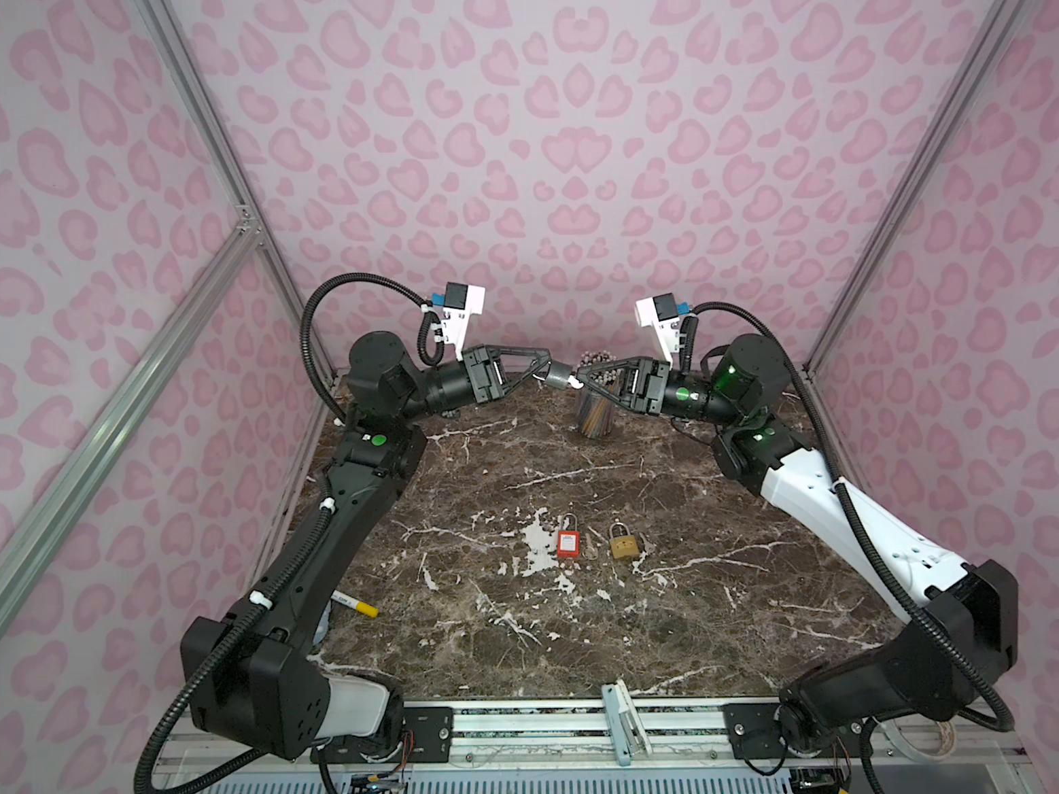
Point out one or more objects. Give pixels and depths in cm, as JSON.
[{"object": "brass padlock", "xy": [624, 545], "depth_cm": 92.9}, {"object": "red safety padlock", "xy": [569, 544], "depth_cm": 92.6}, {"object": "aluminium base rail", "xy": [553, 746], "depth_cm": 74.4}, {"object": "aluminium clamp bracket", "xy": [627, 735], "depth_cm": 72.7}]
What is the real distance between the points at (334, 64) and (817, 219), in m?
0.889
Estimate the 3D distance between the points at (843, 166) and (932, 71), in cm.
16.3
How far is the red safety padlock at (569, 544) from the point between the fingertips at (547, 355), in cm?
43.4
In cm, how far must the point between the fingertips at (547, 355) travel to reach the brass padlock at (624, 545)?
45.9
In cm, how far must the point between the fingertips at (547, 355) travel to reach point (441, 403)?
14.1
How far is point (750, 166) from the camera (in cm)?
91.2
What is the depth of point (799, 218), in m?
0.979
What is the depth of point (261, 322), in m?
1.007
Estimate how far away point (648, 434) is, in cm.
111.1
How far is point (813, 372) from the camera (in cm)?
124.8
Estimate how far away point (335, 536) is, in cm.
47.5
